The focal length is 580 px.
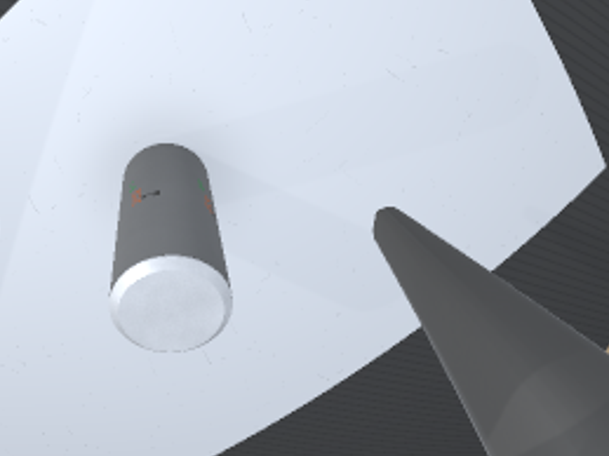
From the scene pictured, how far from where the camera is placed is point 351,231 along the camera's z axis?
403 mm

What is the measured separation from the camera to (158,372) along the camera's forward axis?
0.43 m

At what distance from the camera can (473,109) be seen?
14.94 inches

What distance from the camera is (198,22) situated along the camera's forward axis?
12.06 inches

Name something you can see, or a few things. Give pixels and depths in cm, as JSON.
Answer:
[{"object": "can", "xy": [168, 255], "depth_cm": 22.9}]

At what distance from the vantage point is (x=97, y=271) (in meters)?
0.37

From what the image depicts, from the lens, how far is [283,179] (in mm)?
370
